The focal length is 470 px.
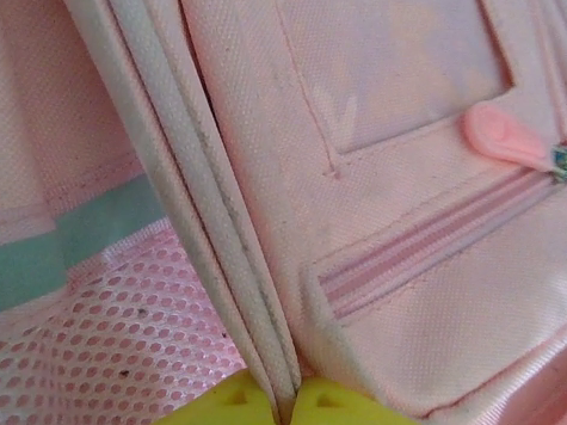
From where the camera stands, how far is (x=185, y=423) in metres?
0.071

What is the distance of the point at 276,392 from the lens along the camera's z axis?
82 millimetres

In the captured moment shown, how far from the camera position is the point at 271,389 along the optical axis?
0.082 meters

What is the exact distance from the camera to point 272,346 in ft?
0.271

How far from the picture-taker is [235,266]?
3.22 inches

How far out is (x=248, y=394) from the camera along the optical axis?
0.082 metres

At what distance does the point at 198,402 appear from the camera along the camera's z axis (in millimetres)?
78

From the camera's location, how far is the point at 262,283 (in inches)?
3.33

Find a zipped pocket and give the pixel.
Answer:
[433,253]
